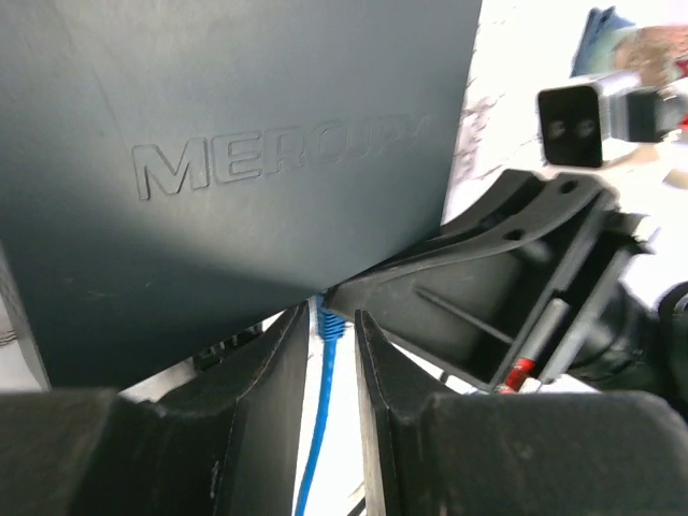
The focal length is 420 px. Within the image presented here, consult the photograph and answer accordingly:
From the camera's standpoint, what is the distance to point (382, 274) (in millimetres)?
162

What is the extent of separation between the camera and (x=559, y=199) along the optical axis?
17.5cm

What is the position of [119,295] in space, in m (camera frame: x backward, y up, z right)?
(-0.091, -0.007, -0.049)

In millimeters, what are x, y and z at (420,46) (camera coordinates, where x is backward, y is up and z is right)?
(-134, 69, 24)

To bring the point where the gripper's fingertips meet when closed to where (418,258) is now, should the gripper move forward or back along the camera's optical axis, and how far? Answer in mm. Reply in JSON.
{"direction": "forward", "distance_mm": 19}

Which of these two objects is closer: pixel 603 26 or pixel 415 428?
pixel 415 428

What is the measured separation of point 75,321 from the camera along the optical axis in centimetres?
8.5

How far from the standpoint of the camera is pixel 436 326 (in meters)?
0.178

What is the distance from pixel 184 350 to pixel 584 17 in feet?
1.178

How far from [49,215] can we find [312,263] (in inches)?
2.93

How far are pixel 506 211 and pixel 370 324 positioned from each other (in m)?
0.111

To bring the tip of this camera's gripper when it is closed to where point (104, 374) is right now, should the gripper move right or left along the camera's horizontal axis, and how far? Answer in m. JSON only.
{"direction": "left", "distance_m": 0.049}

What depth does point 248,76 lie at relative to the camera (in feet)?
0.302

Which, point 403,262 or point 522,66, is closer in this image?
point 403,262

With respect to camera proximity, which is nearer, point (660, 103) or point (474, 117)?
point (660, 103)

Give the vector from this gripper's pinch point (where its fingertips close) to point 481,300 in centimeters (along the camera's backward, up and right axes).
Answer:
(-3.1, 0.3, 6.4)

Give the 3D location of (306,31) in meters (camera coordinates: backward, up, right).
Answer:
(-0.099, 0.055, -0.009)

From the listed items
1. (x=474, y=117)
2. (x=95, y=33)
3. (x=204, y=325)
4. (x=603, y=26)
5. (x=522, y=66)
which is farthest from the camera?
(x=603, y=26)

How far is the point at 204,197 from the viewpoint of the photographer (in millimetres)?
97

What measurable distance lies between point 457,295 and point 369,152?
7.5 centimetres

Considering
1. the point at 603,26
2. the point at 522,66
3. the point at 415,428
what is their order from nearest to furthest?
the point at 415,428 → the point at 522,66 → the point at 603,26

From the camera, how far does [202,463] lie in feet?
0.172

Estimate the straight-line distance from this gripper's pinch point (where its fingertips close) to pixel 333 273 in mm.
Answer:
16

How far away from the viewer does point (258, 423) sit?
0.076m

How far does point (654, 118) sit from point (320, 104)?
0.166 metres

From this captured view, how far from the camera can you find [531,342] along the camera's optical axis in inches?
6.89

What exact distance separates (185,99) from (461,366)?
0.150m
